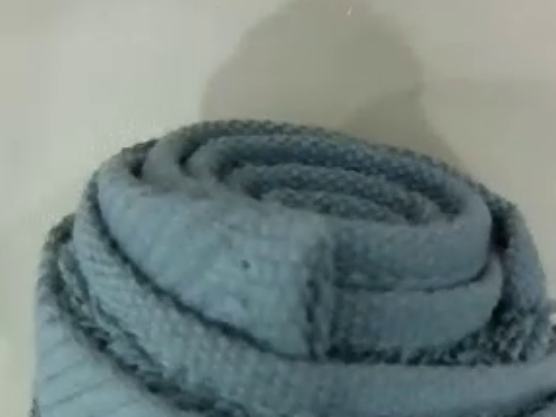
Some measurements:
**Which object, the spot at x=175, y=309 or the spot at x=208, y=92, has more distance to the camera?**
The spot at x=208, y=92 is further away.

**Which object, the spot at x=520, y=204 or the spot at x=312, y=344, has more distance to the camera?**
The spot at x=520, y=204 is further away.

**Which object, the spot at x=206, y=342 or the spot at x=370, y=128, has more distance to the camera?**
The spot at x=370, y=128 is further away.

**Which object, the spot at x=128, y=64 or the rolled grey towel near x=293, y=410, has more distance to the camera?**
The spot at x=128, y=64 is further away.

